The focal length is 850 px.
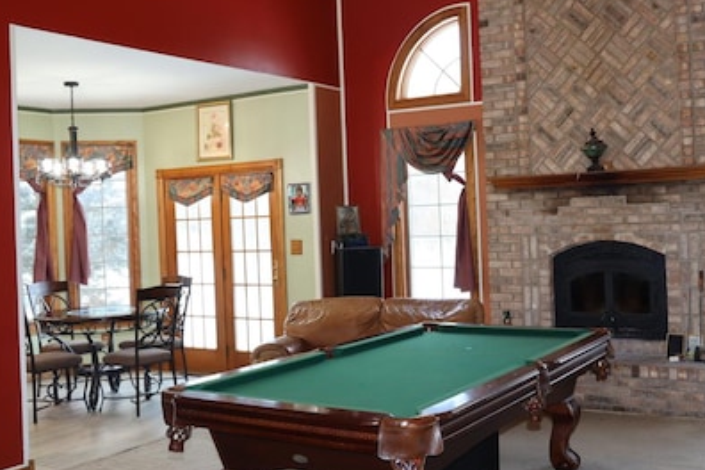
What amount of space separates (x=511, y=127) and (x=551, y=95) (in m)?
0.42

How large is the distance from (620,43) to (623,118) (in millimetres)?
597

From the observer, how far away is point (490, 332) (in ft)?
16.6

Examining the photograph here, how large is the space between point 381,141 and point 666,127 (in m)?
2.60

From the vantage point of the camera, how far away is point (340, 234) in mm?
7808

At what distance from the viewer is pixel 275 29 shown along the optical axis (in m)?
7.42

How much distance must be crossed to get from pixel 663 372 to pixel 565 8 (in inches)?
119

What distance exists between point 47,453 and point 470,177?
4.02 meters

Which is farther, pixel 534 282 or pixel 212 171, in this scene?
pixel 212 171

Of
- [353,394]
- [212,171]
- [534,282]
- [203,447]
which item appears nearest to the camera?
[353,394]

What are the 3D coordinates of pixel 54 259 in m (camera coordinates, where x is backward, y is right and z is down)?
(-8.99, -3.06, 0.25)

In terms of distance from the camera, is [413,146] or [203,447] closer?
[203,447]

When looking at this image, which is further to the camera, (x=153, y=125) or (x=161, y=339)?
(x=153, y=125)

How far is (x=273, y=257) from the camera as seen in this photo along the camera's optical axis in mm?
8452

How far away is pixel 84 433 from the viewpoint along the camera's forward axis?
6686 mm

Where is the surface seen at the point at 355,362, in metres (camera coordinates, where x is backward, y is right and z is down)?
(-4.27, 0.02, 0.63)

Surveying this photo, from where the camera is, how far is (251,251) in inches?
342

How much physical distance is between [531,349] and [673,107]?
119 inches

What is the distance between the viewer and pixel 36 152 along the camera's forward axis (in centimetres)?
899

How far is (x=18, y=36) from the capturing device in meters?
5.66

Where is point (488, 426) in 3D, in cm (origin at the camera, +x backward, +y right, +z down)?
(-344, 55, 77)

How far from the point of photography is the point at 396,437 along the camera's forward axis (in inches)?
113

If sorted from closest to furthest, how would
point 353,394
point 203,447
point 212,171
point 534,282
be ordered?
point 353,394 → point 203,447 → point 534,282 → point 212,171
